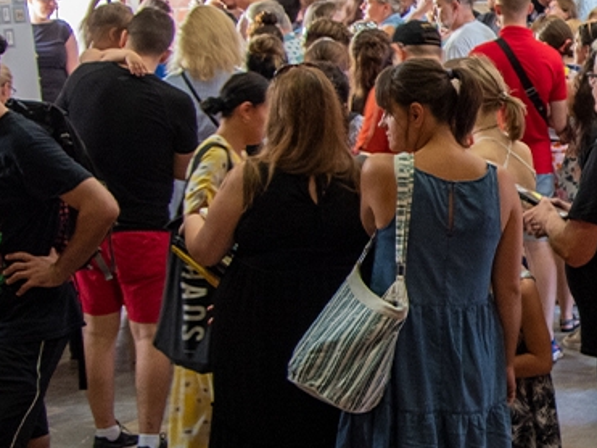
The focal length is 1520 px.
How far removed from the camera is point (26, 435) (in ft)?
14.3

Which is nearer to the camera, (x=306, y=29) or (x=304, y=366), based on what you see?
(x=304, y=366)

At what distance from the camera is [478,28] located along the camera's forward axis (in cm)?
791

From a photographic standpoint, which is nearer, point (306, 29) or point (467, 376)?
point (467, 376)

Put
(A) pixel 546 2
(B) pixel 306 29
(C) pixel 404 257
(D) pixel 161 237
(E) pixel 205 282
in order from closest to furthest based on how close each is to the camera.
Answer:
(C) pixel 404 257 → (E) pixel 205 282 → (D) pixel 161 237 → (B) pixel 306 29 → (A) pixel 546 2

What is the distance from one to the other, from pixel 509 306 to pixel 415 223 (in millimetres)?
346

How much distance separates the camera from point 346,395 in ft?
11.9

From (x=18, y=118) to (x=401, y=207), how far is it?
51.0 inches

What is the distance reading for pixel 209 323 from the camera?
15.3ft

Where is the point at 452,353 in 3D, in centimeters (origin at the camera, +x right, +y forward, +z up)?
(37, 365, -31)

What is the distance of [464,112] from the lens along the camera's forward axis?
12.1ft

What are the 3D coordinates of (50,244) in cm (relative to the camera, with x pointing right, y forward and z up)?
(-70, 438, -6)

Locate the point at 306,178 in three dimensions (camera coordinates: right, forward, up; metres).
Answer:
(0.02, 3.97, 0.12)

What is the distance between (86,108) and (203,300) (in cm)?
139

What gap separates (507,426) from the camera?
375 cm

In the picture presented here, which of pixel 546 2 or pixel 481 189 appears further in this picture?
pixel 546 2

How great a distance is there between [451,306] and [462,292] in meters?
0.05

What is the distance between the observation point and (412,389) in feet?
12.0

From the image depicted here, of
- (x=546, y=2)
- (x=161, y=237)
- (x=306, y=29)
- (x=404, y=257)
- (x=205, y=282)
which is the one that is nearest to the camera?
(x=404, y=257)

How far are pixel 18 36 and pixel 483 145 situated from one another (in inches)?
196

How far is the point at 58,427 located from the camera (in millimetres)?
6476

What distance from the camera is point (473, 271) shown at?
3.67 metres

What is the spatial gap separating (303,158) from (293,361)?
1.82 ft
